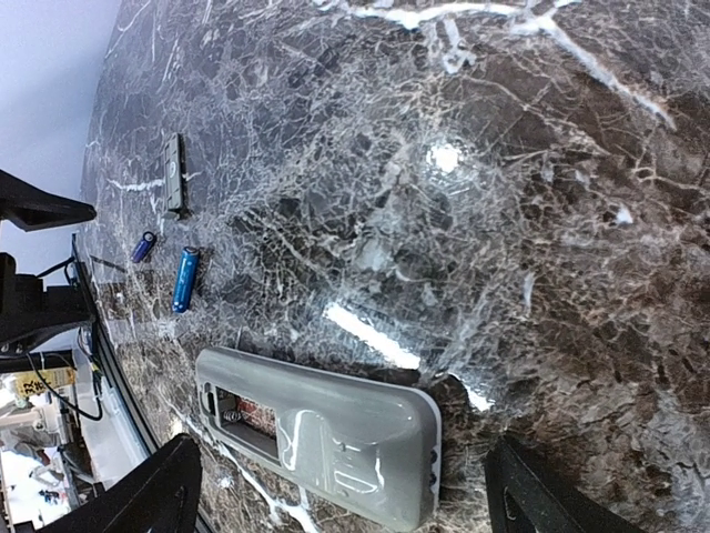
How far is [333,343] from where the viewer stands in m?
0.139

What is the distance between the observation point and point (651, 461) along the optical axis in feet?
0.214

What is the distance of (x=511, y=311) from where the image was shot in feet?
0.308

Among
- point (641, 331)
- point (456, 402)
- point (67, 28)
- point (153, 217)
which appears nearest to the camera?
point (641, 331)

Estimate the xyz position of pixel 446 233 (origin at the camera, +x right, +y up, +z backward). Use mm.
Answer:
(30, 10, -107)

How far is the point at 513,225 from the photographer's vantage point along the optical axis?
93mm

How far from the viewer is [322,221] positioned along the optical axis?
141mm

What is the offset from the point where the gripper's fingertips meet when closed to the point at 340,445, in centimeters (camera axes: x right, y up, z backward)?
(-0.2, -0.3, -1.6)

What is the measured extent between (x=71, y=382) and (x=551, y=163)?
1.009 meters

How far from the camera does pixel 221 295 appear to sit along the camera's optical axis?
0.637 ft

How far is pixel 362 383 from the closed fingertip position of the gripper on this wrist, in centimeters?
2.7

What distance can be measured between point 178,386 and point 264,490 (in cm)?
10.8

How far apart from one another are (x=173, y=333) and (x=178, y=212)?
84 millimetres

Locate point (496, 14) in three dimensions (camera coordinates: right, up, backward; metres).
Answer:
(0.045, 0.075, -0.090)

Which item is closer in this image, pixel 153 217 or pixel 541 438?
pixel 541 438

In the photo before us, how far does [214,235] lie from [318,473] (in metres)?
0.135

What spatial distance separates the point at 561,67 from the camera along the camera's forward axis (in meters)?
0.080

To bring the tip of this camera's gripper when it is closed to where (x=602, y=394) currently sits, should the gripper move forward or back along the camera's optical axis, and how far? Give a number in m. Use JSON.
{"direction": "back", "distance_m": 0.017}

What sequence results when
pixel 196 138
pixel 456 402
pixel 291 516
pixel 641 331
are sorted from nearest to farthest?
pixel 641 331
pixel 456 402
pixel 291 516
pixel 196 138

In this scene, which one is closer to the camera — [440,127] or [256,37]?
[440,127]

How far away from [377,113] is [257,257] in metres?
0.085

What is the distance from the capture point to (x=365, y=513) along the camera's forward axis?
0.344 ft

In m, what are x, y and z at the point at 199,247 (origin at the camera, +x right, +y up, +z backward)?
(-0.085, 0.012, -0.212)

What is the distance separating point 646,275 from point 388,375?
0.275 ft

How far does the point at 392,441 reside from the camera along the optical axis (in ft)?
0.324

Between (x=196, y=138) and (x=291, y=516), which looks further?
(x=196, y=138)

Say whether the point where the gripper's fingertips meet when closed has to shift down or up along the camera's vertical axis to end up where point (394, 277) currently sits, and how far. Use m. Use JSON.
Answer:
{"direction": "up", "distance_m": 0.049}
